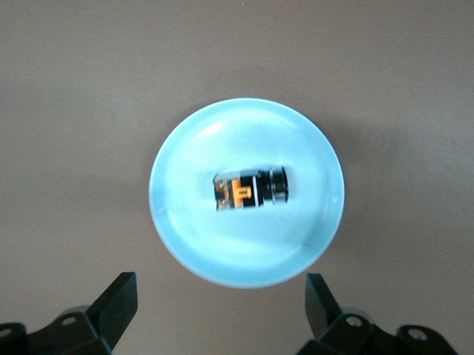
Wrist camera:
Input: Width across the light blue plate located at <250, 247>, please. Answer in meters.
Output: I'd say 0.187 m.
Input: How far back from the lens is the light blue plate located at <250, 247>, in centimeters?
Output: Around 30.0 cm.
